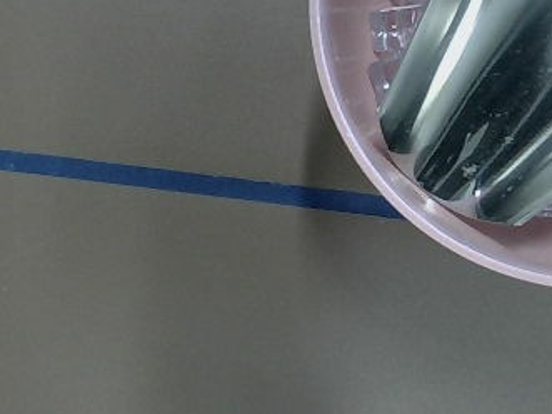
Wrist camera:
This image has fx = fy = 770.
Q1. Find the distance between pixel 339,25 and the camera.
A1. 29.3 centimeters

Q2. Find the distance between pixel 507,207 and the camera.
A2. 29.1 centimeters

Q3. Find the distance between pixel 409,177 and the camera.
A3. 29.9 centimeters

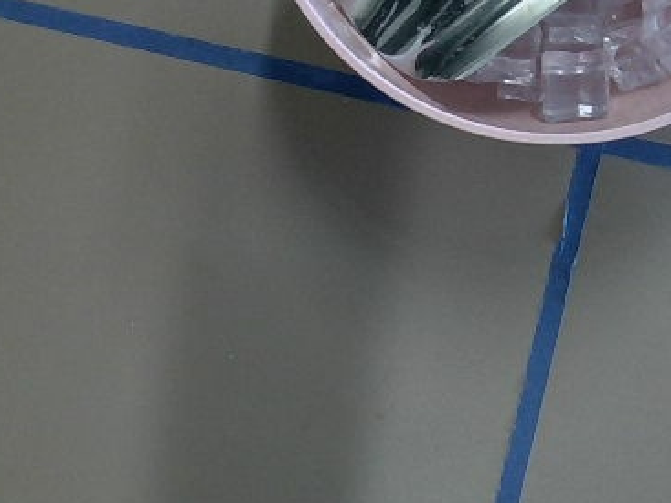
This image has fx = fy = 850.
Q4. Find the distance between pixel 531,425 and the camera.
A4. 36.6 centimeters

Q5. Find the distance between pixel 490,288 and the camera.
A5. 36.6 centimeters

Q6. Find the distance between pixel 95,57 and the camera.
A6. 38.8 centimeters

